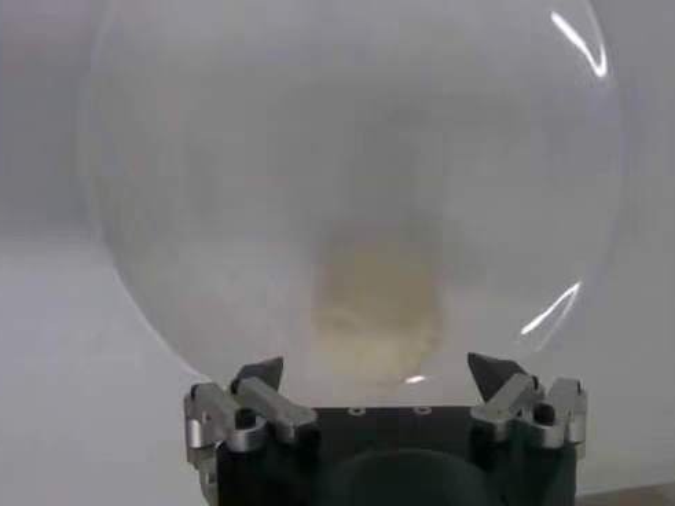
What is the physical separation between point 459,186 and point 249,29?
14.8 cm

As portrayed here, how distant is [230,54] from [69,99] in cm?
8.5

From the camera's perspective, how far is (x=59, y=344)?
25.5 cm

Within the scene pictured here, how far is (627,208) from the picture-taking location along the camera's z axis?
0.297 meters

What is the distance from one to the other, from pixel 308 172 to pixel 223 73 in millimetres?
69

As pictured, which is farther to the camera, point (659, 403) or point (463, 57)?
point (659, 403)

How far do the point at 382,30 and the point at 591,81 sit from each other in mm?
136

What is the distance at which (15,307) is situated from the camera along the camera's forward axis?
9.83 inches

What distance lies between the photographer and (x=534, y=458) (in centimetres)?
14.1

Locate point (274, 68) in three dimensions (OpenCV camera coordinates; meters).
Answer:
(-0.034, -0.101, 0.252)

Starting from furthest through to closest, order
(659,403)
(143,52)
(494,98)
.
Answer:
(659,403)
(494,98)
(143,52)

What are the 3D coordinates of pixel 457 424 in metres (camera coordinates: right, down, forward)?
(0.042, 0.060, 0.156)

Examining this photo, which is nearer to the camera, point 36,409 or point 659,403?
point 36,409

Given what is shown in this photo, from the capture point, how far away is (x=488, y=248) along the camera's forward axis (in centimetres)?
28.6

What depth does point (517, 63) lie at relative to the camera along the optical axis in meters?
0.269

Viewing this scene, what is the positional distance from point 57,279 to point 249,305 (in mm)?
102

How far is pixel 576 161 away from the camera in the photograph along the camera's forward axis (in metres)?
0.286

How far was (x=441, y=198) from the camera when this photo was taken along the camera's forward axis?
27.7 cm

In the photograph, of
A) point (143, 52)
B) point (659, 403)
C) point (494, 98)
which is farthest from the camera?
point (659, 403)

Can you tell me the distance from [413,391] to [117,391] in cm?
17.6

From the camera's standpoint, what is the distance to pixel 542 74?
10.71 inches

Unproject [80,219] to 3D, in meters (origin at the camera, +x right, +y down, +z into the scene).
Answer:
(-0.137, -0.018, 0.249)

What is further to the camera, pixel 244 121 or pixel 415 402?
pixel 415 402
